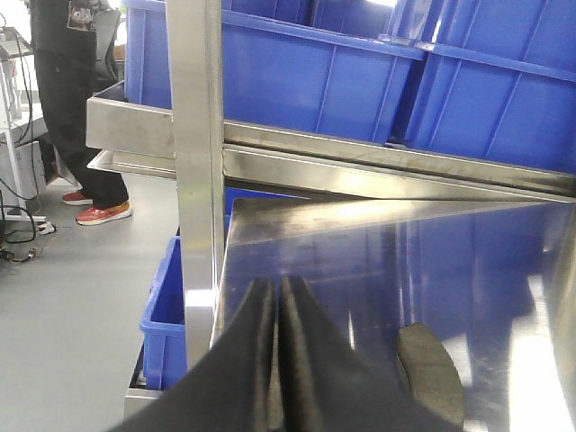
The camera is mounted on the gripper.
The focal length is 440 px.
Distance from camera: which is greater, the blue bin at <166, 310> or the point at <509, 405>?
the blue bin at <166, 310>
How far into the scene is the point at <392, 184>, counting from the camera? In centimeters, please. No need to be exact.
approx. 62 cm
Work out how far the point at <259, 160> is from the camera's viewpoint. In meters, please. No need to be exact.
approx. 0.60 m
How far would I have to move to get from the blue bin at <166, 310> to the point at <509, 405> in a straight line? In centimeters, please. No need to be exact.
approx. 74 cm
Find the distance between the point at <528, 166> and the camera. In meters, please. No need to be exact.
approx. 0.70 m
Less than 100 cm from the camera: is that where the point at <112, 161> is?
yes
